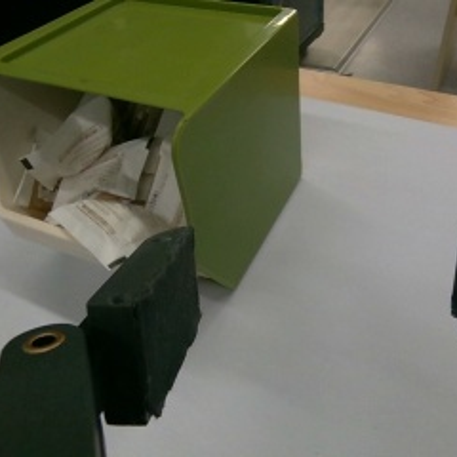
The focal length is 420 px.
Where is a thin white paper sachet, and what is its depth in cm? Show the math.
Location: (59, 157)
Edge pixels: (35, 178), (112, 107)
Span in pixels = √((112 - 35)² + (178 - 107)²) = 105 px
Real span ≈ 5.7 cm
Depth = focal length · real span / span in pixels = 420 · 5.7 / 105 = 22.8 cm
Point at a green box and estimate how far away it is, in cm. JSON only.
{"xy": [197, 58], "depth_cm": 21.0}
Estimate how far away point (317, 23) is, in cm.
193.8
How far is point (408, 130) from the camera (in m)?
0.372
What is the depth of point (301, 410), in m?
0.212
